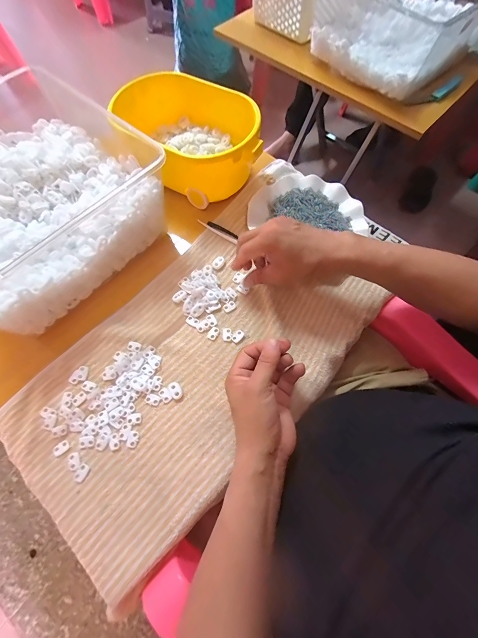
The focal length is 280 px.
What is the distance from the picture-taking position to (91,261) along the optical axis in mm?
373

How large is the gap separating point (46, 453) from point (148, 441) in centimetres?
12.0

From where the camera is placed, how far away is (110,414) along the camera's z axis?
0.355 meters

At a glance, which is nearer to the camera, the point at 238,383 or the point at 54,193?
the point at 238,383

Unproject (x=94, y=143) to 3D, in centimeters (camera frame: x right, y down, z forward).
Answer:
(-21.4, -26.0, 42.2)

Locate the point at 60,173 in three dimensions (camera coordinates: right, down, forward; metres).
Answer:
(-0.263, -0.214, 0.420)

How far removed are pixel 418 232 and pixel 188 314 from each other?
122.1 centimetres

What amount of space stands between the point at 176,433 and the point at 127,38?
2.452m

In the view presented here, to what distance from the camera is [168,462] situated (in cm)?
33.9

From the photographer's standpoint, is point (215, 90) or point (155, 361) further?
point (215, 90)

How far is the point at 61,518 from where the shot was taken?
0.316m

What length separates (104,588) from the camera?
0.960 feet

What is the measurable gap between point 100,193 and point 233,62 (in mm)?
1202

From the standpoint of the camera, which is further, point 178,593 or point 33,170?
point 33,170

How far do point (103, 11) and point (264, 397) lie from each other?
2.444m

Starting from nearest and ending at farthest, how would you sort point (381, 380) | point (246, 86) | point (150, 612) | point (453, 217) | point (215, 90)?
point (150, 612)
point (381, 380)
point (215, 90)
point (453, 217)
point (246, 86)

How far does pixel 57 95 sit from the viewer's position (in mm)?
410

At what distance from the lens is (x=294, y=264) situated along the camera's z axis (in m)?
0.344

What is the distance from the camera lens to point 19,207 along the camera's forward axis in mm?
395

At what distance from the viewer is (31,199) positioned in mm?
400

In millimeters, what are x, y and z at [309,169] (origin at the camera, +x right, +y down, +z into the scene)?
(333, -702, 1337)

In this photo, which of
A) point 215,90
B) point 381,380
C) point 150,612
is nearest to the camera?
point 150,612

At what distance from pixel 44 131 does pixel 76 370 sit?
0.381 meters
